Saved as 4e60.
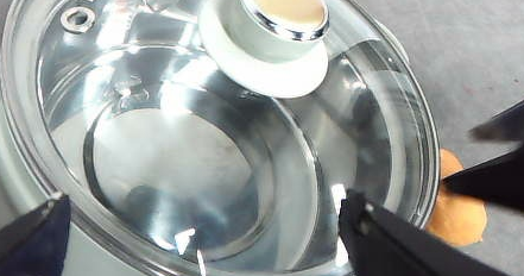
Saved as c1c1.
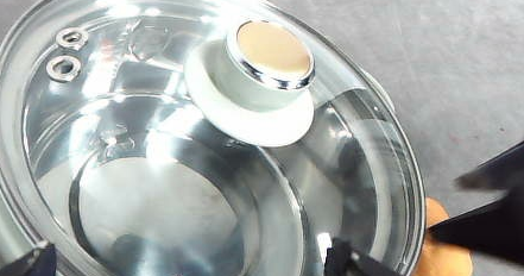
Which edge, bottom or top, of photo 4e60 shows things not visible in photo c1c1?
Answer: bottom
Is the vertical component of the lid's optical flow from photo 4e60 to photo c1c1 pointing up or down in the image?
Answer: down
